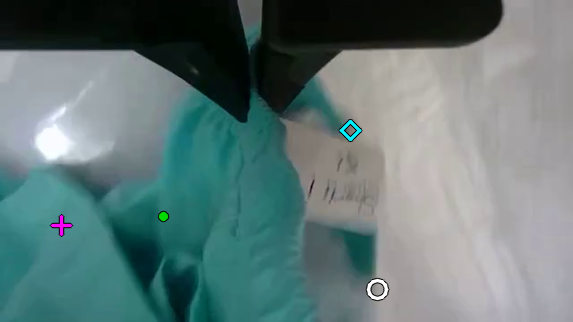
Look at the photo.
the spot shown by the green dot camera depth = 0.159m
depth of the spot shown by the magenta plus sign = 0.158m
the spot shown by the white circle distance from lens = 0.201m
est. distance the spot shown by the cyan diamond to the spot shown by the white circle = 0.121m
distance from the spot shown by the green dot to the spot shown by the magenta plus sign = 0.056m
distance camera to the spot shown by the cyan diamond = 0.153m
